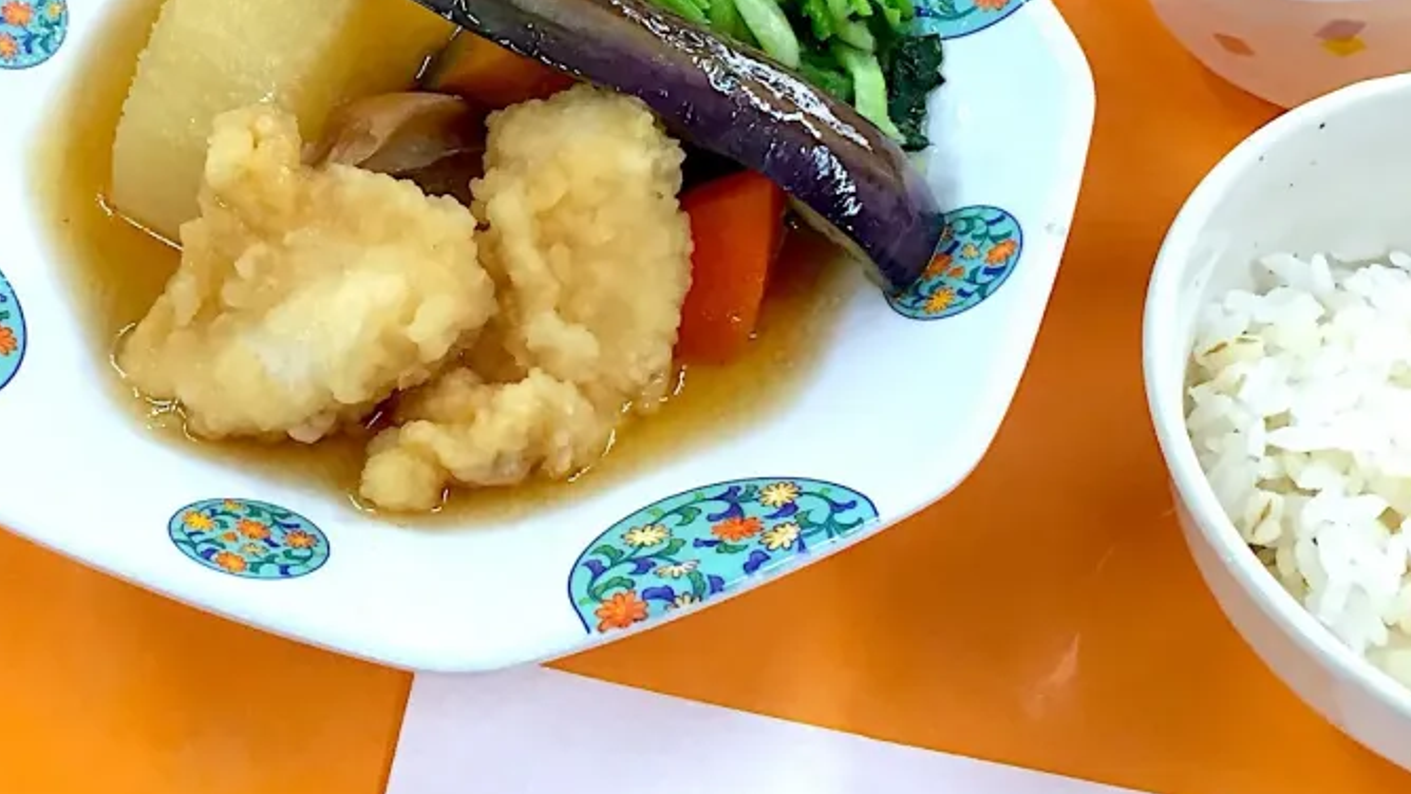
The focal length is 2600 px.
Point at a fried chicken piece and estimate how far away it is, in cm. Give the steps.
Location: (554, 303)
Endpoints: (436, 505), (643, 108)
Span in the image = √((643 - 436)² + (505 - 108)²) = 448 px
True span ≈ 7.3 cm
Distance from the camera = focal length · true span / span in the image = 2600 · 7.3 / 448 = 42.4 cm
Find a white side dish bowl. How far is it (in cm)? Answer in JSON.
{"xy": [258, 520], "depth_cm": 40.0}
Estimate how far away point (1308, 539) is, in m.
0.385
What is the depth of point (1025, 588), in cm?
41.2
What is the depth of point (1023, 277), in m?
0.400
